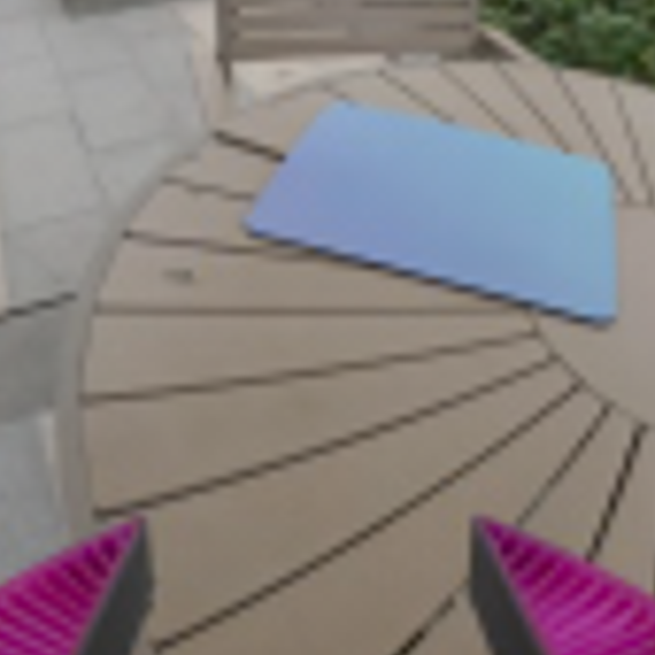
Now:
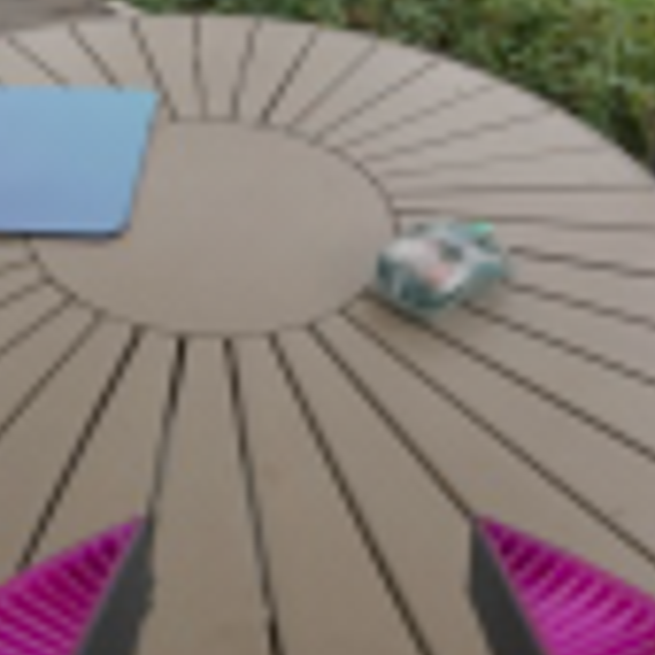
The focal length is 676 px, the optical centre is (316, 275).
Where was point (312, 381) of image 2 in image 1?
out of view
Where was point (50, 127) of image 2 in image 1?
[516, 185]
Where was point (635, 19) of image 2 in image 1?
out of view
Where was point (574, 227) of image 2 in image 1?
out of view
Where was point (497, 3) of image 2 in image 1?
out of view
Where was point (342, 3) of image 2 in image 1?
out of view
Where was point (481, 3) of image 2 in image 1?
out of view
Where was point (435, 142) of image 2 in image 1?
out of view
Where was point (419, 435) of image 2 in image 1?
out of view
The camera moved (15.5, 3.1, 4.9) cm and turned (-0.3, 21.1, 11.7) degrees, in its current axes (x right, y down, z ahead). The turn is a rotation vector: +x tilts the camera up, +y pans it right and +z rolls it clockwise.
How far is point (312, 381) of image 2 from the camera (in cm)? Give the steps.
Same point in image 1: out of view, so can't triangulate
Estimated depth: about 33.4 cm
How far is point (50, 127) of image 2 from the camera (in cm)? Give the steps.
Same point in image 1: (516, 185)
Lens distortion: too large to triangulate
Estimated depth: about 49.3 cm
